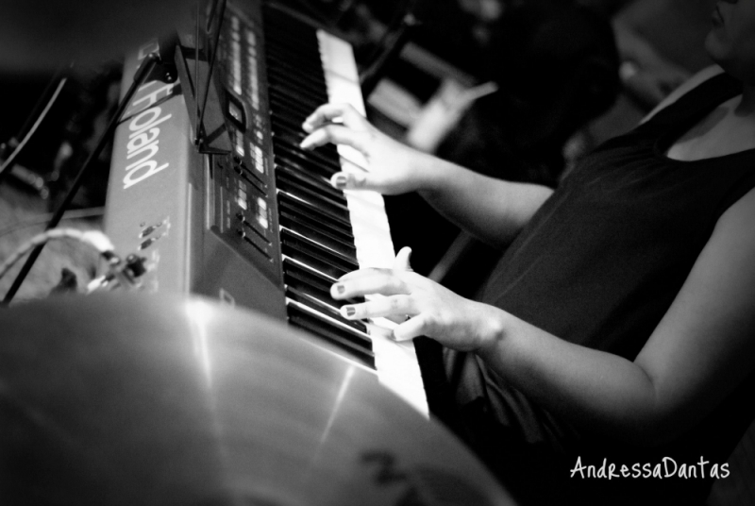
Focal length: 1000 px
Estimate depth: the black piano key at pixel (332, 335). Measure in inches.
Approximately 35.9 inches.
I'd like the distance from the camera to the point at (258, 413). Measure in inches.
The camera is 24.3 inches from the point at (258, 413).
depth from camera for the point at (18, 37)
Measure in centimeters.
65.5 centimeters or so.
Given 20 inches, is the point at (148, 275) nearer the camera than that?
No
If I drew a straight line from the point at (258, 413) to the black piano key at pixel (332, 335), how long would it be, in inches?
I get 11.7 inches.
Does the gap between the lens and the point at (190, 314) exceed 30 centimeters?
Yes
